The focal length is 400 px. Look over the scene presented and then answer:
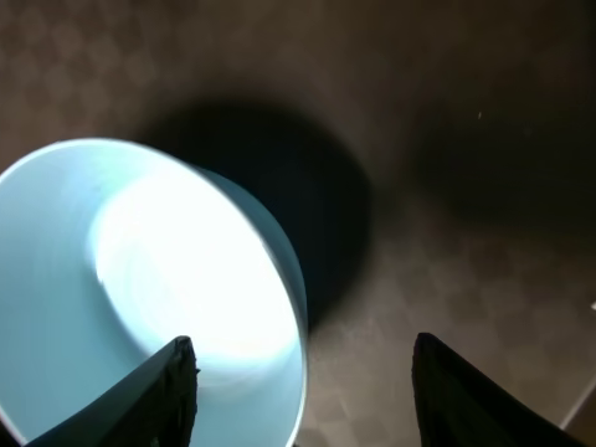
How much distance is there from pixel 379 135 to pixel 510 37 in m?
0.047

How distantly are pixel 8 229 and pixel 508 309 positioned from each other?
0.552 ft

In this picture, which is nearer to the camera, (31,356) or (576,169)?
(576,169)

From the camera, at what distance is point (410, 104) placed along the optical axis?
0.130 m

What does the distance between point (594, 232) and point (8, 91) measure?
22.7cm

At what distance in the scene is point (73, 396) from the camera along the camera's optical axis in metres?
0.154

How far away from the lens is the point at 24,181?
120mm

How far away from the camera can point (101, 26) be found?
5.99 inches

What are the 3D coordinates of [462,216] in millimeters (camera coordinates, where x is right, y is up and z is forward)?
(54, 2, 133)

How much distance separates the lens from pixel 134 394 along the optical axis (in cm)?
6.6

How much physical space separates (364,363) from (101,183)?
0.116 m

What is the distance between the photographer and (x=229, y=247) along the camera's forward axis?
0.155 m

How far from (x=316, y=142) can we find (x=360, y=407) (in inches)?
4.03

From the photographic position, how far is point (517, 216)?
12.9cm

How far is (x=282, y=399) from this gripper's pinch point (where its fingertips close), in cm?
4.4

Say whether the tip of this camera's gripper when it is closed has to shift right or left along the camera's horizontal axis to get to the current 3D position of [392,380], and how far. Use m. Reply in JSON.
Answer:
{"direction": "right", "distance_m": 0.036}

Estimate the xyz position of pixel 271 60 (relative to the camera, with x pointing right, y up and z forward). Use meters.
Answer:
(-0.009, 0.056, 0.139)

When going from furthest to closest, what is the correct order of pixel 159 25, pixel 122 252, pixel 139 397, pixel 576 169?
pixel 122 252 > pixel 159 25 > pixel 576 169 > pixel 139 397

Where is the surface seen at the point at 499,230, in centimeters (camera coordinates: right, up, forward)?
(6.6, -0.2, 13.1)

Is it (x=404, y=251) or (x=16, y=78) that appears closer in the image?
(x=404, y=251)

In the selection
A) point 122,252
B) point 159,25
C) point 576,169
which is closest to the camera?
point 576,169

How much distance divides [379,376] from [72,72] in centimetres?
16.9

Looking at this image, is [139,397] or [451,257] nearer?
[139,397]

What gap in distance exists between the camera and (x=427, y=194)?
0.441ft

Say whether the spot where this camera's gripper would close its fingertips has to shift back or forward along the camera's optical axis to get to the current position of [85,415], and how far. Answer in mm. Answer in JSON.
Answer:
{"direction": "back", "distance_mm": 35}

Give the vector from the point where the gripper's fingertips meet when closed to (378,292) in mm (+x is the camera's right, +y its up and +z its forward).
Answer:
(30, 10, 50)

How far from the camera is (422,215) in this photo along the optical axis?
136mm
